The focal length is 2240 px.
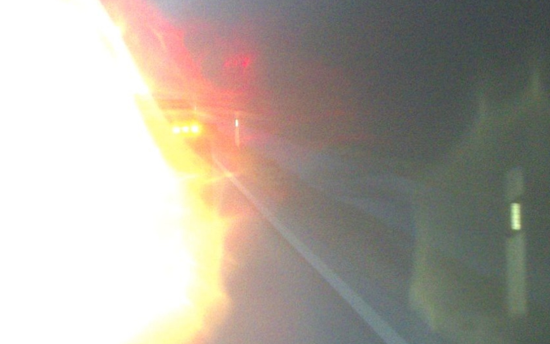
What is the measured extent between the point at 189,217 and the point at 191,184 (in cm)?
37

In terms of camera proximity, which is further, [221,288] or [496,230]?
[221,288]

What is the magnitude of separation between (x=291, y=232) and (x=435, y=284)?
21.7 ft

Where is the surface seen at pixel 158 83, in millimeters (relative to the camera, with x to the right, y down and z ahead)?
(-1304, -980, 25060)

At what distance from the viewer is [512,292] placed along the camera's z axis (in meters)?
15.5

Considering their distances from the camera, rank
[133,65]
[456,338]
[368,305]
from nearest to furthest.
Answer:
[456,338], [368,305], [133,65]

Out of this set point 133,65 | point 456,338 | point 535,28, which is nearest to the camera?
point 456,338

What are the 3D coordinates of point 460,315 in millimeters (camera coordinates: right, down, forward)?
(1369, 1049, 16673)

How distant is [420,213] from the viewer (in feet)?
50.8

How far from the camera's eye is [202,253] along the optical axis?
25132 millimetres

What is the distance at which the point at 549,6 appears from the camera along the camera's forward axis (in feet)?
181

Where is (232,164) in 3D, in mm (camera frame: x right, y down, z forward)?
(-477, -78, 25135)

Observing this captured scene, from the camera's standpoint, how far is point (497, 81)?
50.6 feet

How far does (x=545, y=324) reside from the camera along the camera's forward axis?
15341 millimetres

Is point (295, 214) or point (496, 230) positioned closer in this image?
point (496, 230)

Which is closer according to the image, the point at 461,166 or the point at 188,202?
the point at 461,166

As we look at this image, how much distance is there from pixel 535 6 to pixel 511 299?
39.4 metres

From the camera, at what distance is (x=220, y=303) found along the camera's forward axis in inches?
989

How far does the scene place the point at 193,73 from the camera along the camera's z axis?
24988 millimetres

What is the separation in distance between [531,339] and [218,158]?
407 inches

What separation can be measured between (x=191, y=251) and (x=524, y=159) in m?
10.1

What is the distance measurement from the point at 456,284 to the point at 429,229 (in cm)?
252

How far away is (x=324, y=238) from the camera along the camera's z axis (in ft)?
83.4
